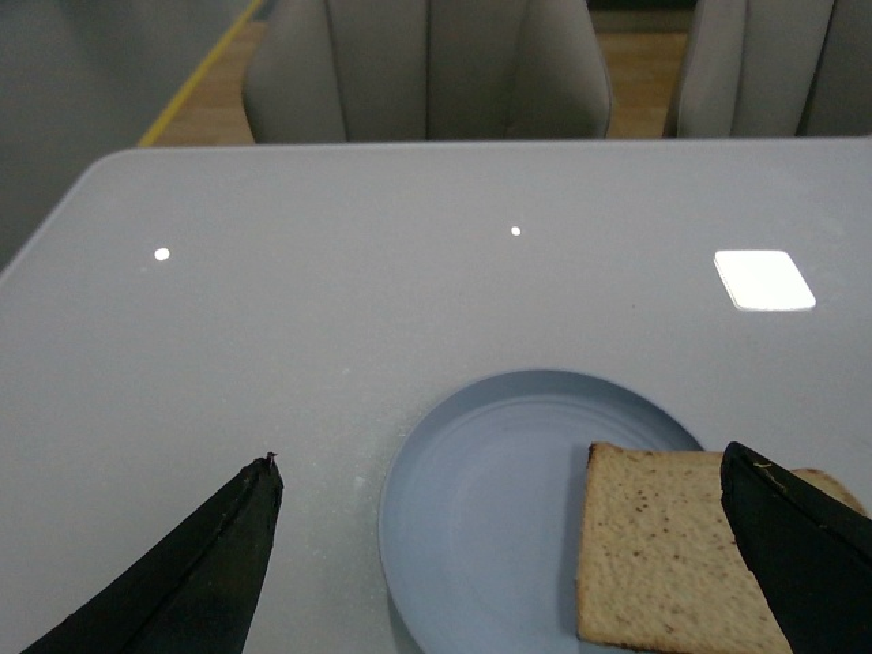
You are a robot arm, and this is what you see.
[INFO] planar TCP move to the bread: 10.1 cm to the right, then 16.6 cm down
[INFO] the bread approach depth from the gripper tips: 8.8 cm
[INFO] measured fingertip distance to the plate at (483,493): 23.8 cm
